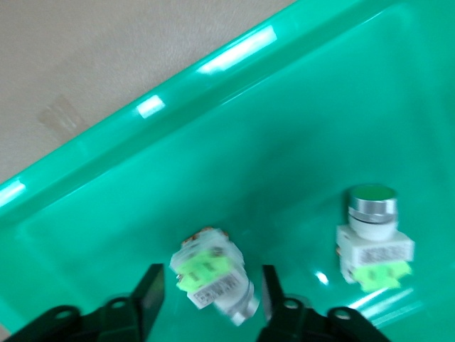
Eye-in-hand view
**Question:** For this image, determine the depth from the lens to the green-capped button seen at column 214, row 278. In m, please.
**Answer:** 0.169 meters

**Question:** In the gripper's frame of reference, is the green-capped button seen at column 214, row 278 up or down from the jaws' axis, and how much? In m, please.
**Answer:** down by 0.003 meters

